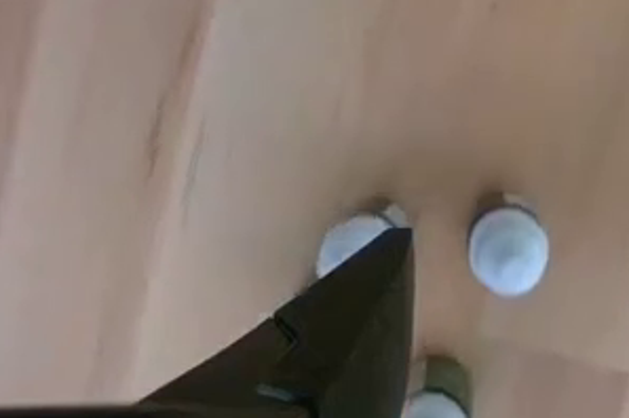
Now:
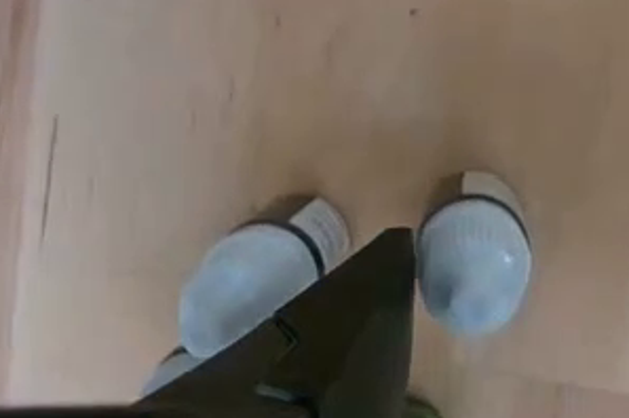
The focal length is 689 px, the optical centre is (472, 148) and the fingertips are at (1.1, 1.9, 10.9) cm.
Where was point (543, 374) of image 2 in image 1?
[547, 347]
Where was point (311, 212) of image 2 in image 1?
[393, 210]
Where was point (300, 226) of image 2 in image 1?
[390, 217]
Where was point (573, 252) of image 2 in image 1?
[579, 252]
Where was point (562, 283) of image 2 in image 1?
[569, 277]
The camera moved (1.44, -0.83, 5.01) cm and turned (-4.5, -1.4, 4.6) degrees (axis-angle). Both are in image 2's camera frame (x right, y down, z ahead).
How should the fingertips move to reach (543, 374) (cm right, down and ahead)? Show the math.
Same point in image 1: (547, 347)
Lens distortion: small
Without the rotation = (547, 347) rotated by (4.5, 1.4, -4.6) degrees = (576, 283)
Parallax in y = 283 - 374 = -91 px
Pixels from centre = 283 - 148 = 135 px
Depth = (focal length · move down - pixels from centre · move ahead) / parallax = (689 · (-0.83) - 135 · 5.01) / (-91) = (-571.87 - 676.35) / (-91) = -1248.22 / (-91) = 13.7 cm
Right of the camera = (x - centre x) · depth / focal length = (543 - 472) · 13.7 / 689 = 1.4 cm
Down from the camera = (y - centre y) · depth / focal length = (374 - 148) · 13.7 / 689 = 4.5 cm
Offset = (right, down, depth) - fingertips = (1.4, 4.5, 13.7) - (1.1, 1.9, 10.9) = (0.3, 2.6, 2.8) cm
Between the fingers? no
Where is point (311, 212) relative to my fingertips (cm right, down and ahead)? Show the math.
Same point in image 1: (393, 210)
Lens distortion: small
Without the rotation = (393, 210) rotated by (4.5, 1.4, -4.6) degrees = (413, 161)
Parallax in x = 413 - 311 = 102 px
Pixels from centre = 413 - 472 = -59 px
Depth = (focal length · move right - pixels from centre · move ahead) / parallax = (689 · 1.44 - (-59) · 5.01) / 102 = (992.16 - (-295.59)) / 102 = 1287.75 / 102 = 12.6 cm
Right of the camera = (x - centre x) · depth / focal length = (311 - 472) · 12.6 / 689 = -2.9 cm
Down from the camera = (y - centre y) · depth / focal length = (212 - 148) · 12.6 / 689 = 1.2 cm
Offset = (right, down, depth) - fingertips = (-2.9, 1.2, 12.6) - (1.1, 1.9, 10.9) = (-4.0, -0.7, 1.7) cm
Between the fingers? no
